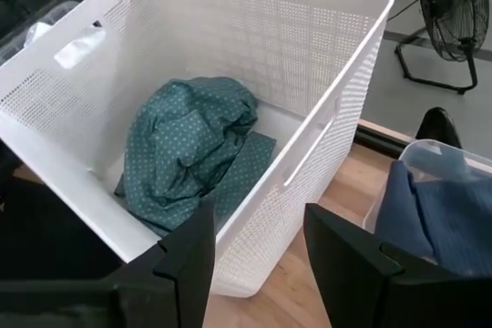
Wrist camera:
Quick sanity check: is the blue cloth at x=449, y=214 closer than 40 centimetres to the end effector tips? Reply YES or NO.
YES

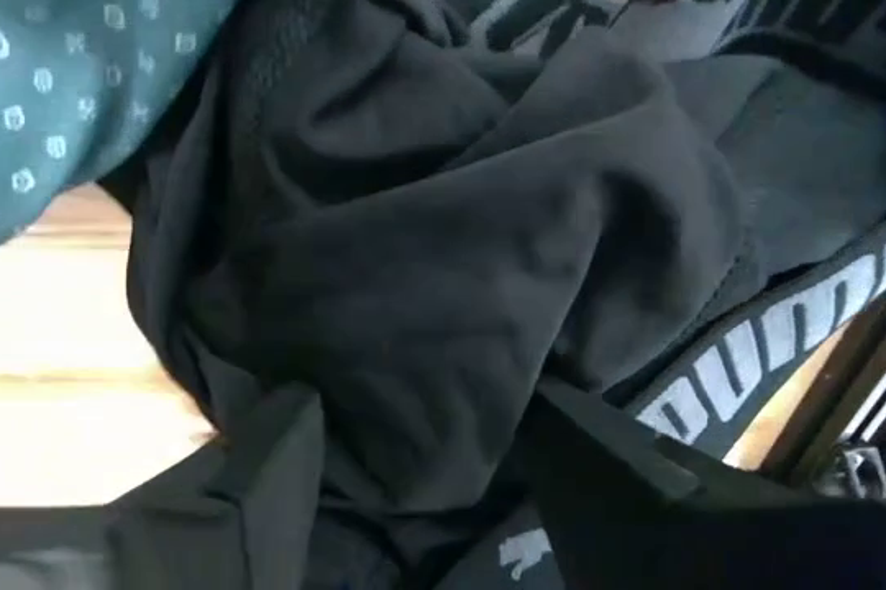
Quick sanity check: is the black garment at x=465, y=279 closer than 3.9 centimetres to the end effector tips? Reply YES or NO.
YES

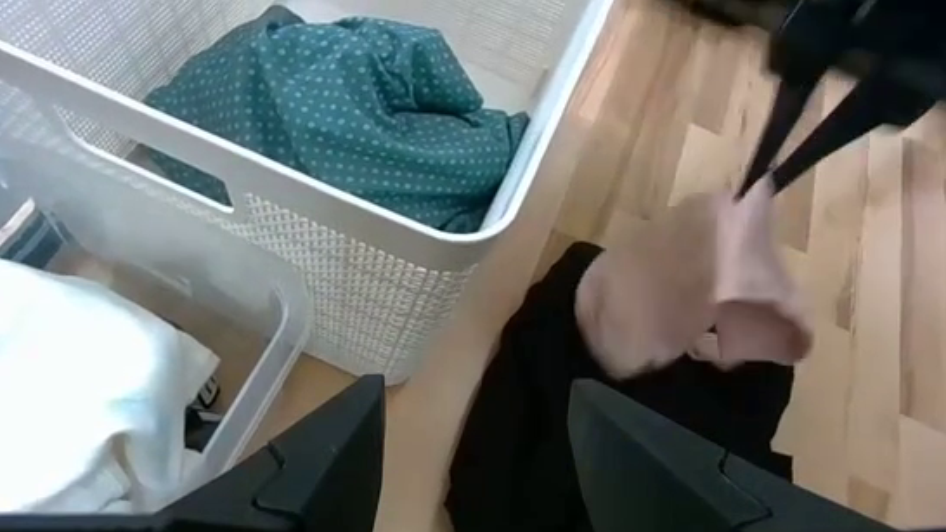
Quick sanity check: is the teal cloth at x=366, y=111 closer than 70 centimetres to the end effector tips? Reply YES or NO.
YES

